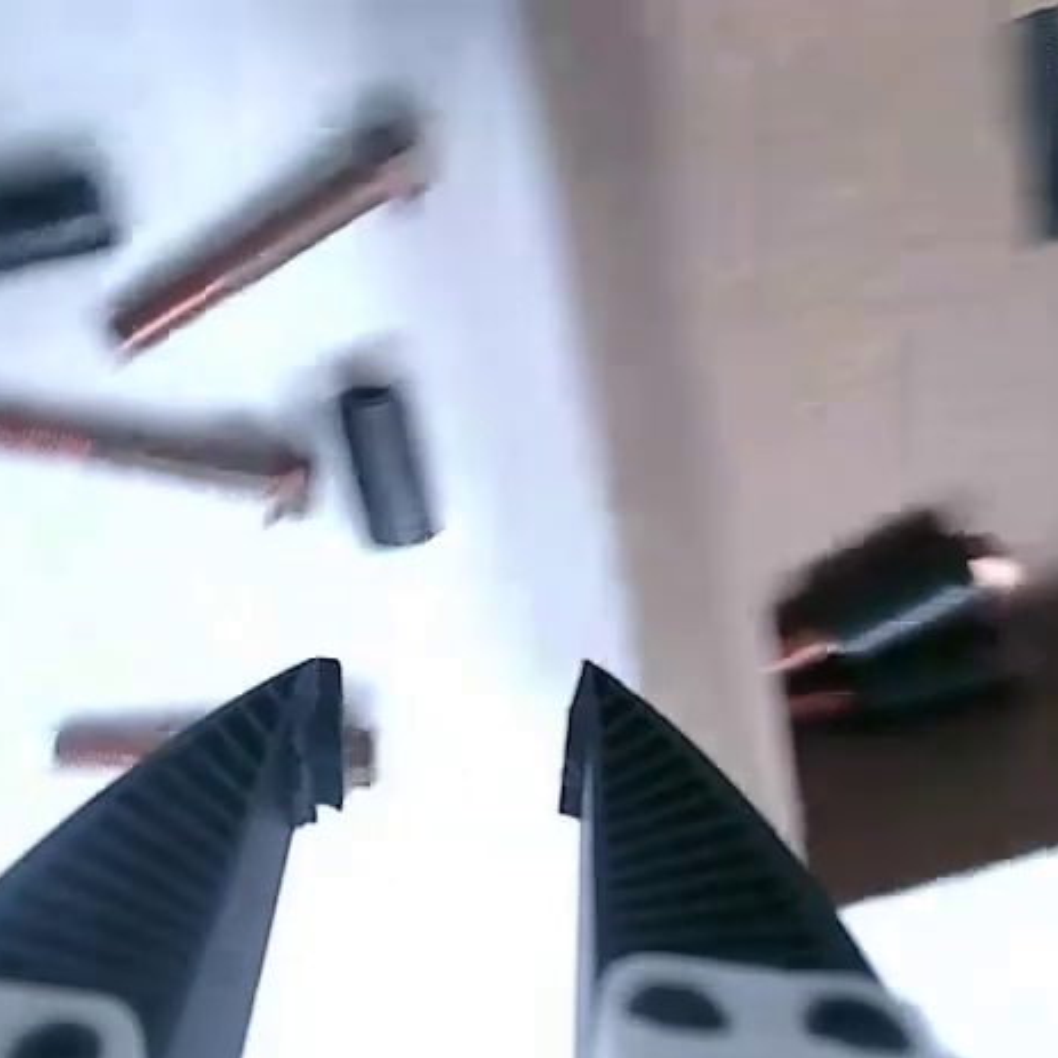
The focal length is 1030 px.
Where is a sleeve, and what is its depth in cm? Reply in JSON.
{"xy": [385, 465], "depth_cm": 21.5}
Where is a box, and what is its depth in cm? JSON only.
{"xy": [800, 277], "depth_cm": 23.2}
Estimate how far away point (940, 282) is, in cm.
23.8
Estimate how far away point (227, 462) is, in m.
0.224
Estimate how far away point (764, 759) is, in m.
0.207
